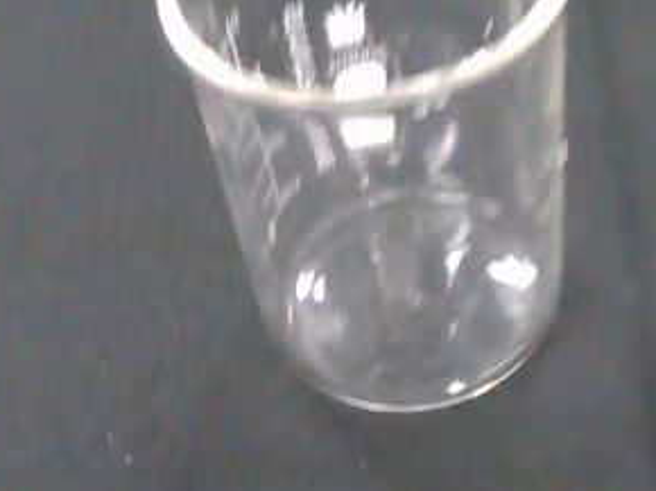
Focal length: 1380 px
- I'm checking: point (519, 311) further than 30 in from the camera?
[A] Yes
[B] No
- B
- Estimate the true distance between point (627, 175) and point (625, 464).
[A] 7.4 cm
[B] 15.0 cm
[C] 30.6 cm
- A
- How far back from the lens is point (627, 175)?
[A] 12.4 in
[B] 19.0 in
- A
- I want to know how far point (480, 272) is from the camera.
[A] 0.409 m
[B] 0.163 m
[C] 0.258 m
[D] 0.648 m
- C
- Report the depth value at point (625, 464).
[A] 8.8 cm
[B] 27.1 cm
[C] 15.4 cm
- B
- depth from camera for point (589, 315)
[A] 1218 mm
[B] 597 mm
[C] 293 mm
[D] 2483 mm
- C
